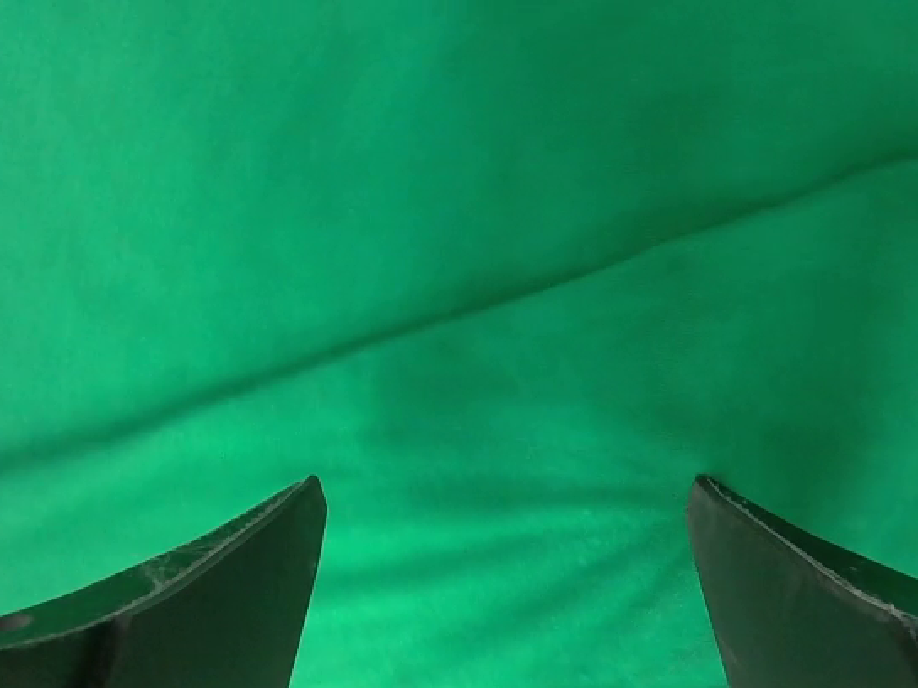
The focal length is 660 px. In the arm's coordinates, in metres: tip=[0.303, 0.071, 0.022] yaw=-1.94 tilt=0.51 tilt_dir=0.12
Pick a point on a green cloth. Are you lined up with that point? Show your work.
Green cloth: pixel (507, 268)
Spot straight below the gripper: (518, 471)
Error right in the picture ≈ -0.002 m
Error up in the picture ≈ 0.050 m
Picture right, in the arm's axes = (cos(yaw), sin(yaw)) = (cos(-1.94), sin(-1.94)) = (-0.361, -0.933)
Picture up, in the arm's axes = (-sin(yaw), cos(yaw)) = (0.933, -0.361)
Move = error right * picture right + error up * picture up = -0.002 * (-0.361, -0.933) + 0.050 * (0.933, -0.361) = (0.047, -0.016) m
Goal = tip + move = (0.303, 0.071) + (0.047, -0.016) = (0.350, 0.055) m
Length of the move = sqrt(0.047^2 + (-0.016)^2) = 0.050 m
Lined up (within 0.02 m)? 0.050 >= 0.02, so no
